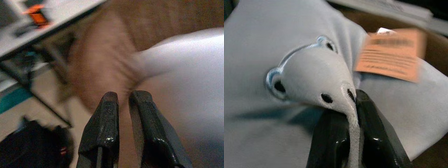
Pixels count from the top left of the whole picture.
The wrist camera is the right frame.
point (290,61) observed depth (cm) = 7.8
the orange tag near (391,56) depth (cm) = 12.0
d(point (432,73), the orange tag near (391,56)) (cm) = 3.3
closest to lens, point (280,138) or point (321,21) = point (280,138)
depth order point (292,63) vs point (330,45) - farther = point (330,45)
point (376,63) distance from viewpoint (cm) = 11.8
